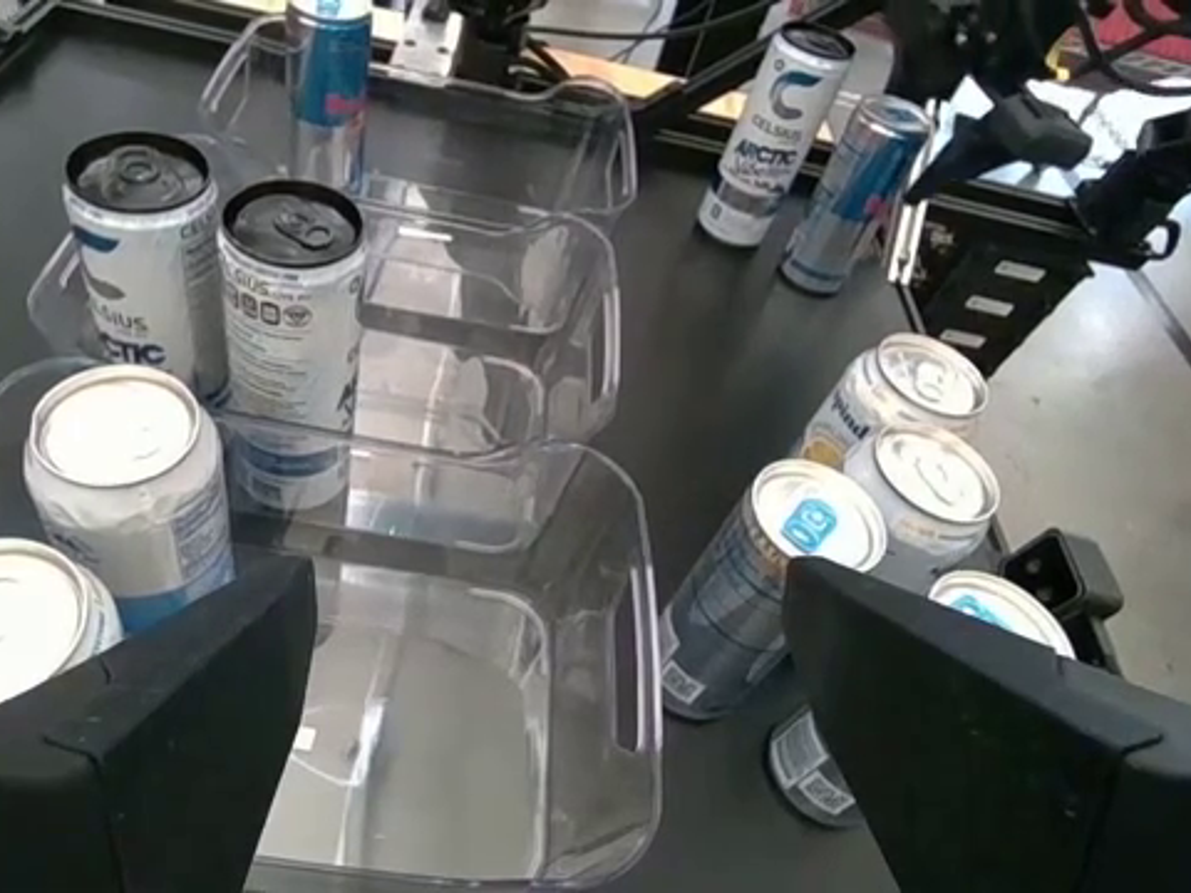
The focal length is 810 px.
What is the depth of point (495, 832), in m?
0.33
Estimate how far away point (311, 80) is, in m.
0.51
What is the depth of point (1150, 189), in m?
0.71
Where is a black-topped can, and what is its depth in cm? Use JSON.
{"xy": [294, 249], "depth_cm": 29.8}
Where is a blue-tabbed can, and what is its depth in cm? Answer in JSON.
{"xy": [889, 125], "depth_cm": 52.6}
